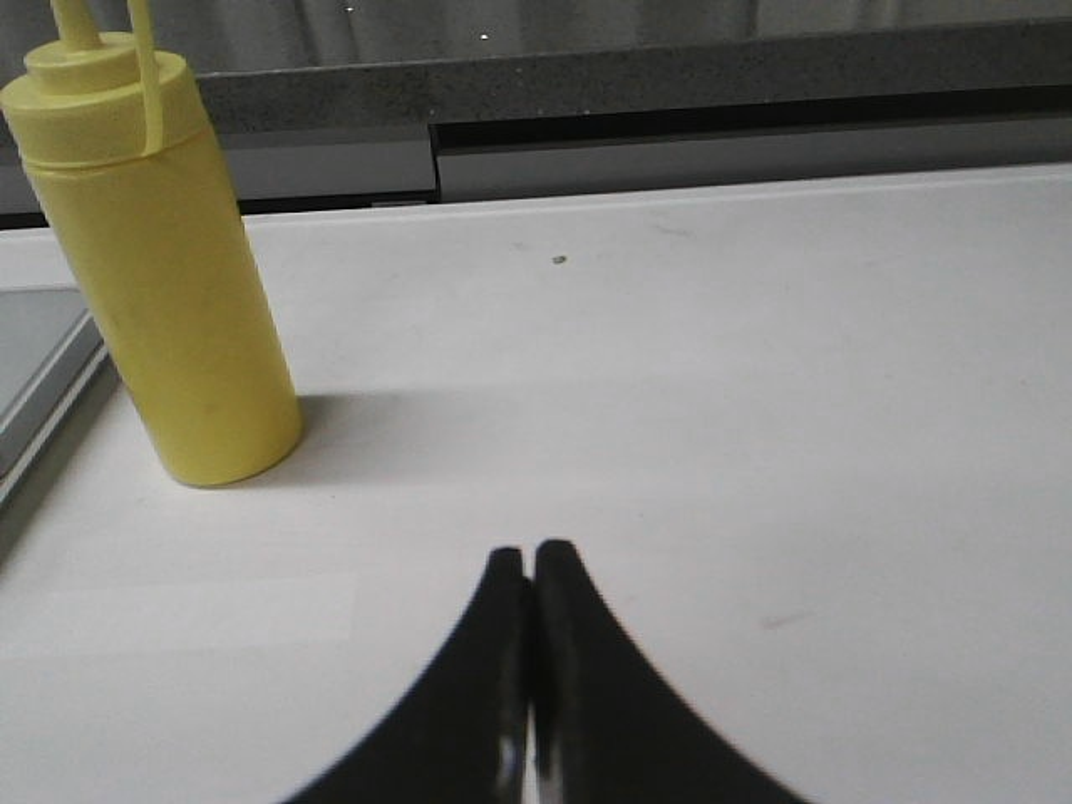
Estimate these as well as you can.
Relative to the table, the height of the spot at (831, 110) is 4.1 cm.
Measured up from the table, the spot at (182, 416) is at 4.0 cm.
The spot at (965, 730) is 0.0 cm above the table.
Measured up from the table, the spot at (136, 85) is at 16.4 cm.
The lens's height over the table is 23.7 cm.
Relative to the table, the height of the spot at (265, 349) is 5.5 cm.
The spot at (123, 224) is 12.4 cm above the table.
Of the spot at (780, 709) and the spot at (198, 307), the spot at (780, 709) is lower.
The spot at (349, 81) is 8.9 cm above the table.
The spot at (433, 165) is 2.5 cm above the table.
